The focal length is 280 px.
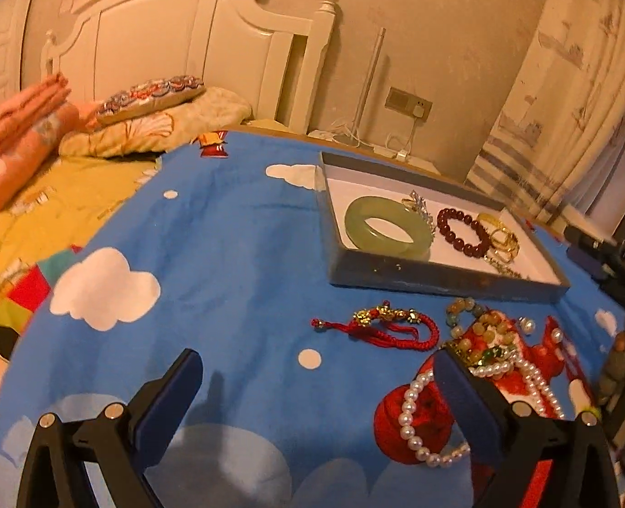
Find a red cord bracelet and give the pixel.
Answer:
(383, 323)

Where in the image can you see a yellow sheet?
[45,209]

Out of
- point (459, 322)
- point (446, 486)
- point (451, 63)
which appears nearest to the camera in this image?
point (446, 486)

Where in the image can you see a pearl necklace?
(407, 415)

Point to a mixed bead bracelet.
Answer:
(478, 328)

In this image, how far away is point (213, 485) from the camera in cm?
8.2

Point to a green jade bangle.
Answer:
(383,227)

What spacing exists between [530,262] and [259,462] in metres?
0.376

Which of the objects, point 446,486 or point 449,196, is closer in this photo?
point 446,486

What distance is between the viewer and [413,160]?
1008 mm

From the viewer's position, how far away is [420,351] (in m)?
0.162

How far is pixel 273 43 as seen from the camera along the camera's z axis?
79.1cm

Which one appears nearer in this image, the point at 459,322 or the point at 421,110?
the point at 459,322

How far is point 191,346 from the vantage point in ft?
0.434

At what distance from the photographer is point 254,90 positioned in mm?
919

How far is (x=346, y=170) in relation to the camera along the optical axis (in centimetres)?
31.1

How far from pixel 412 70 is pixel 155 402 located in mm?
1155

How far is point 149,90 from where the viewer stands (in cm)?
62.7

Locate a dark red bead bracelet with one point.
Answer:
[462, 230]

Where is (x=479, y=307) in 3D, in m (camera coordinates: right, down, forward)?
(0.135, 0.041, 0.195)

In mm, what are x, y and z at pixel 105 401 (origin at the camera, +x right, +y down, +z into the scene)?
(-101, 68, 94)

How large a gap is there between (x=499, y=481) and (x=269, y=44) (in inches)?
44.45

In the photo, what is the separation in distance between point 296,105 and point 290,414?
103.7 cm
